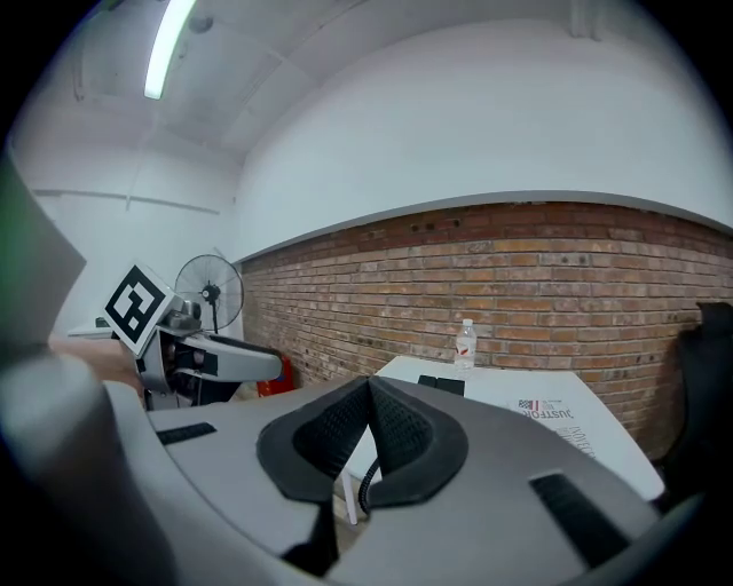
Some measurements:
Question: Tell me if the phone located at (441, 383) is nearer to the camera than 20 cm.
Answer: no

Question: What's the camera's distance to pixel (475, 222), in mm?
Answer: About 649 mm.

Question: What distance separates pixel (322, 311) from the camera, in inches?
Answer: It's roughly 45.3 in from the lens.

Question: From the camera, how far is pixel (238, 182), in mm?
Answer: 2010 mm from the camera.

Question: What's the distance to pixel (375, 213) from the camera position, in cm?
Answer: Pixel (375, 213) sits about 76.6 cm away.

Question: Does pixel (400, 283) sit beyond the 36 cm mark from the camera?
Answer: yes

